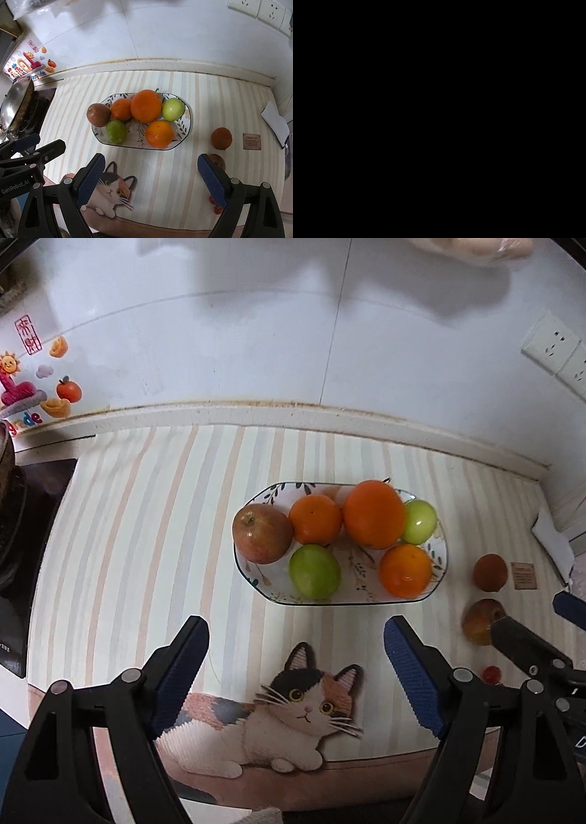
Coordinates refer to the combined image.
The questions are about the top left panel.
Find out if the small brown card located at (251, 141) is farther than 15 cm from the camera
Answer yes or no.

Yes

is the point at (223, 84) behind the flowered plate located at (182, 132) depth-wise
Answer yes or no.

Yes

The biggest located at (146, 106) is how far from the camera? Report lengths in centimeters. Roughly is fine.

About 28 cm

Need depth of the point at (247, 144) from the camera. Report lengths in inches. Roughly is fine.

About 10 in

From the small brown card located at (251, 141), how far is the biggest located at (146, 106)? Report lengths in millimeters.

About 316 mm

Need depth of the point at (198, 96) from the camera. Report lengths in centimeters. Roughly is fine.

About 35 cm

